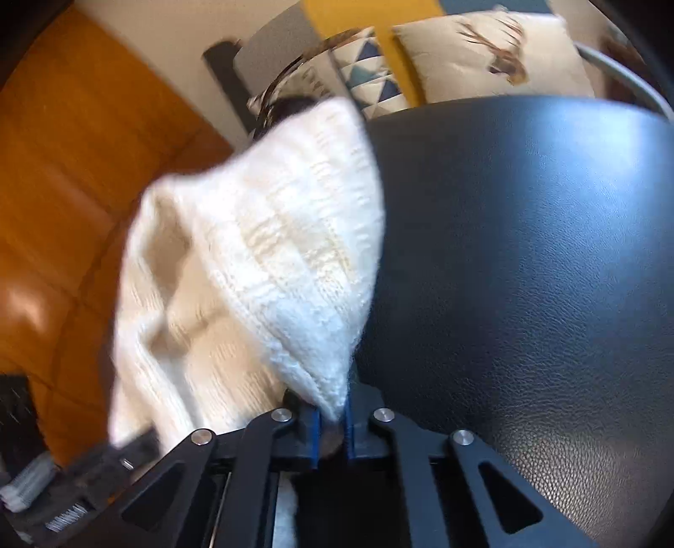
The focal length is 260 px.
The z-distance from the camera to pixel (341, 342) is 10 centimeters.
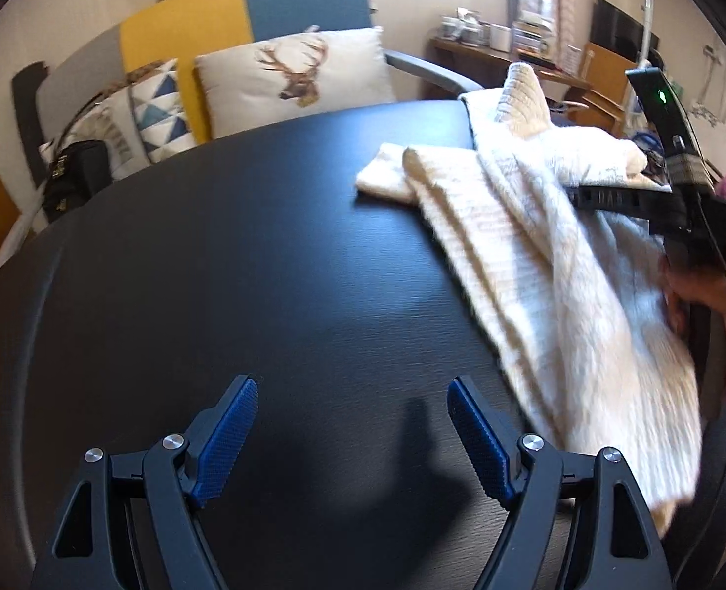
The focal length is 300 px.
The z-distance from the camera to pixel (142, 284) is 19 centimeters.
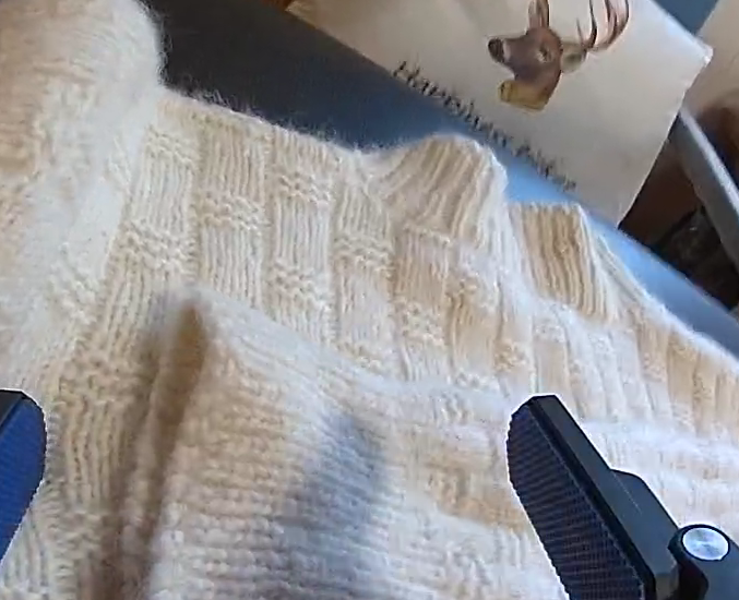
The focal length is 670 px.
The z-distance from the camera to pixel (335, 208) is 19 centimeters.
